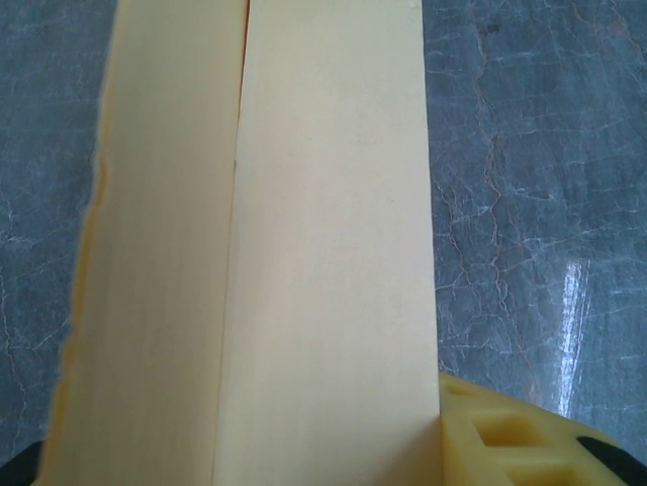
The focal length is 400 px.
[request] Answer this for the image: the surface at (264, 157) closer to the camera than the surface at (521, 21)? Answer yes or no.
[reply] yes
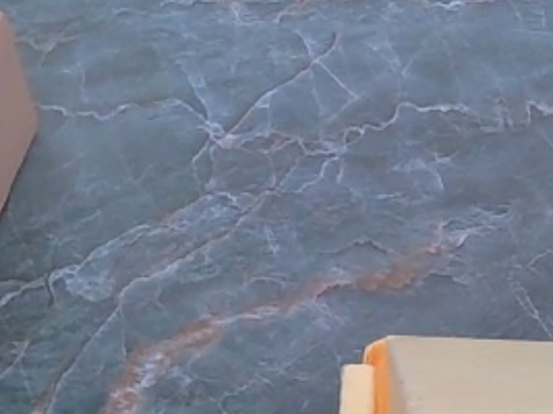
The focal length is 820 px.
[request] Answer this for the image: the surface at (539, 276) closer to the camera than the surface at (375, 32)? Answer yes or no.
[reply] yes
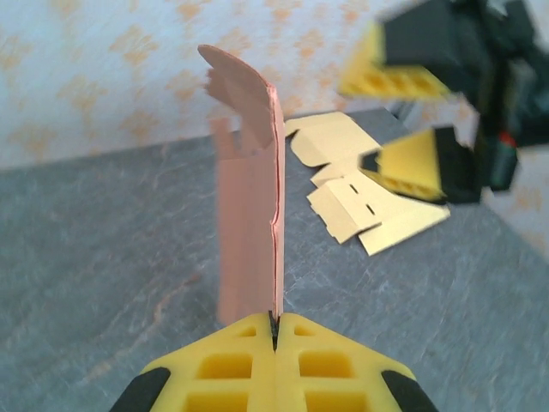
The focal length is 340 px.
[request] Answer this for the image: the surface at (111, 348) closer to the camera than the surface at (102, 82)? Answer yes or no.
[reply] yes
